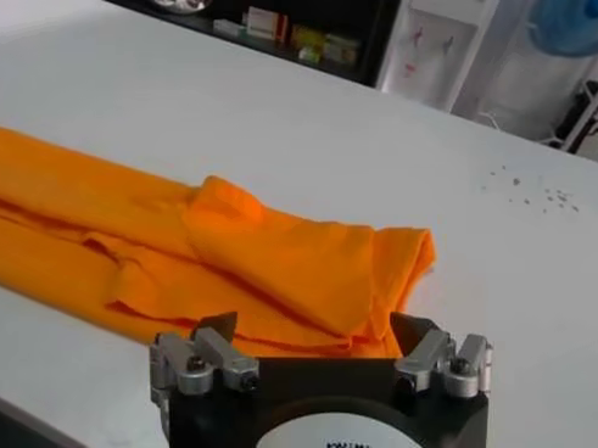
Query: Of the point at (189, 106) and the point at (367, 259), which is a longer way from the camera?
Result: the point at (189, 106)
Query: Which sits in front relative to the camera, the point at (129, 66) or the point at (185, 24)?
Result: the point at (129, 66)
Query: how much further is the point at (294, 134) than the point at (322, 339) from the cam
I need it in centimetres.
Result: 21.6 cm
Query: Compute the depth of the point at (132, 367) in camera coordinates. I need it in centimetres.
Result: 23.9 cm
Query: In the actual world, the point at (129, 66) is how far from the point at (185, 24)? I need it in centimetres.
Result: 138.5 cm
Query: What distance separates the point at (322, 339) from the point at (294, 134)? I need it in centimetres.
Result: 28.6 cm
